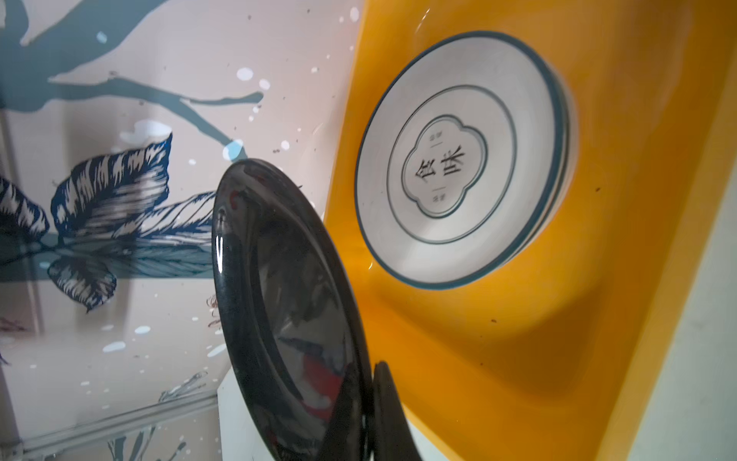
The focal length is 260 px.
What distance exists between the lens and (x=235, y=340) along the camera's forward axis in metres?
0.171

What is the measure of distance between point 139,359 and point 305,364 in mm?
632

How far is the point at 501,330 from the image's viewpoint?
204 millimetres

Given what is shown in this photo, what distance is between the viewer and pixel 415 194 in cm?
22.8

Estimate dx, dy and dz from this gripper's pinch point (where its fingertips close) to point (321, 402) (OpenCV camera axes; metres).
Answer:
(-0.022, 0.031, 0.034)

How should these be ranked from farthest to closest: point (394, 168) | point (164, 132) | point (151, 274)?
point (151, 274) > point (164, 132) > point (394, 168)

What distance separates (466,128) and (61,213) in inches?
17.08

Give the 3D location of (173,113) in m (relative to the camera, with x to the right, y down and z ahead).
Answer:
(-0.200, -0.110, 0.266)

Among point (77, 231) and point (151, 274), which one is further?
point (151, 274)

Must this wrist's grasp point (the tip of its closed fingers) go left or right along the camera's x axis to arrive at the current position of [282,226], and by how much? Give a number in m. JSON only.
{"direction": "left", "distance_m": 0.041}

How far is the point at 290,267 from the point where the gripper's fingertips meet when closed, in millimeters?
65

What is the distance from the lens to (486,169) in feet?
0.592

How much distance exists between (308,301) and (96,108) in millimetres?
283

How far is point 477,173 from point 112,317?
589 mm

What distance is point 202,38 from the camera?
233 millimetres

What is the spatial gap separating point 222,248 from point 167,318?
1.502ft

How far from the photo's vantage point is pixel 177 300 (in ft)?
1.530

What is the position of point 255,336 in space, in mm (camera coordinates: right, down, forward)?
(-70, 64, 162)

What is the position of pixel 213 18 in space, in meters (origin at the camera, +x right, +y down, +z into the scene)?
(-0.135, -0.171, 0.227)

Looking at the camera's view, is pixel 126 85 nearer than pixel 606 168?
No

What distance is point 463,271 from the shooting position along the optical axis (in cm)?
17.8

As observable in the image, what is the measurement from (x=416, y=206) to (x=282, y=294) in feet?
0.436

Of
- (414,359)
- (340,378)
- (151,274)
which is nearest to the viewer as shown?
(340,378)

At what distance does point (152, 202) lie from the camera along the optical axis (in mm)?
325

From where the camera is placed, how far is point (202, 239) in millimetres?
394

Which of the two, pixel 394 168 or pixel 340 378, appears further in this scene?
pixel 394 168

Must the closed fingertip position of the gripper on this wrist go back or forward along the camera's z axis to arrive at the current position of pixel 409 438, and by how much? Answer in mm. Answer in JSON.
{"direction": "back", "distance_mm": 32}
